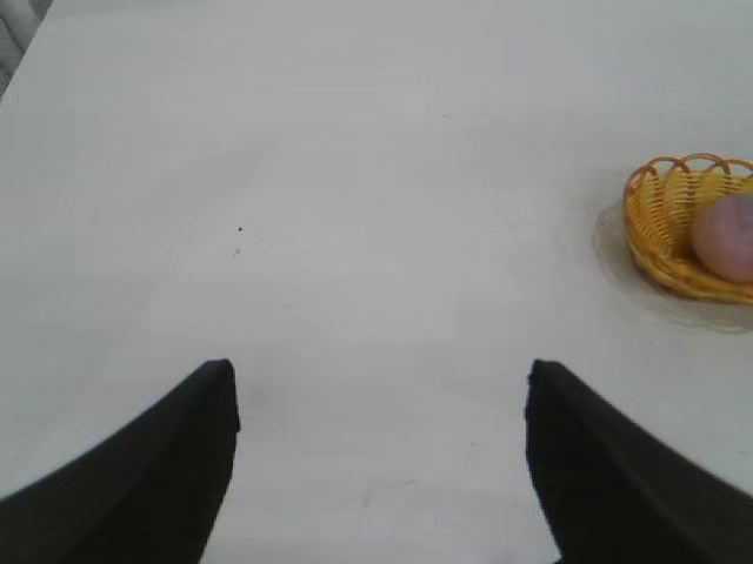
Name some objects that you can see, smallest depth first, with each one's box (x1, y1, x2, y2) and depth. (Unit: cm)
purple round fruit: [692, 193, 753, 283], 38.4 cm
yellow wicker basket: [624, 153, 753, 303], 42.7 cm

